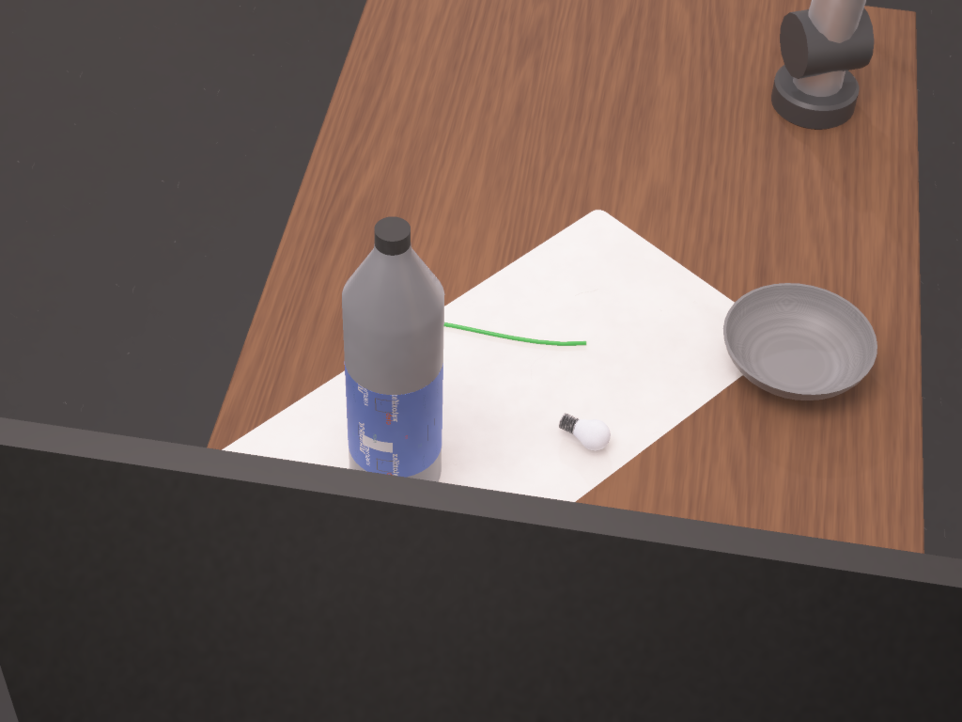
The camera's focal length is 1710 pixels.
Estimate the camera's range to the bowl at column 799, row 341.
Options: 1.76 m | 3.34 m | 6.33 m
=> 1.76 m
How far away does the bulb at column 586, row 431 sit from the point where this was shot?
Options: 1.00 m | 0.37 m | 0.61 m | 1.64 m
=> 1.64 m
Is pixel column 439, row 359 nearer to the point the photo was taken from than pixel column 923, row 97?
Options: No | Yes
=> Yes
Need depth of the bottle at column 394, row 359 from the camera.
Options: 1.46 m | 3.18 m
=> 1.46 m
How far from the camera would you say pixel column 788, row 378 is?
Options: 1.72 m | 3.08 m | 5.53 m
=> 1.72 m
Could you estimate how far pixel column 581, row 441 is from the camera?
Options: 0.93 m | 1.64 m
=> 1.64 m
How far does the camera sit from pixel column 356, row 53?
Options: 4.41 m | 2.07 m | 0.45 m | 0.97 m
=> 2.07 m
